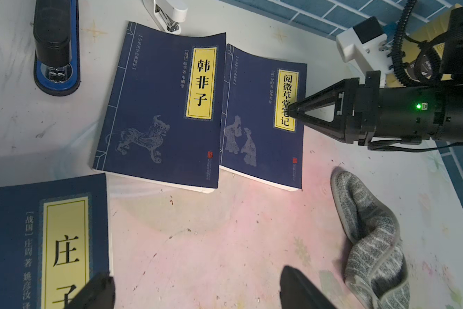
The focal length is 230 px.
- What would you say the width of the cover at pixel <159, 135> is (centimeters)? A rough figure will do. Digits only.
= 13
- distance camera the cover at pixel <159, 135>
(in centimeters) A rough figure will do. Digits only.
= 26
- Before I go further, how long is the cover at pixel <159, 135> (centimeters)? A rough figure will do. Digits only.
= 18
- What distance is there between the cover at pixel <159, 135> and the yellow title label at pixel <203, 63> (centimeters)? A rough figure will do. Digits only.
= 11
